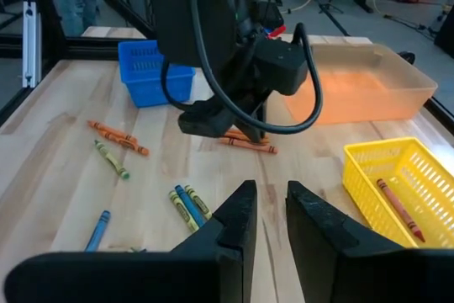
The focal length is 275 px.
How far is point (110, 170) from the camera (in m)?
0.354
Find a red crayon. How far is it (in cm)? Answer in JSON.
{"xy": [396, 202], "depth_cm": 34.3}
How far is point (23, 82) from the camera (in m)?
0.476
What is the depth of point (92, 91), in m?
0.485
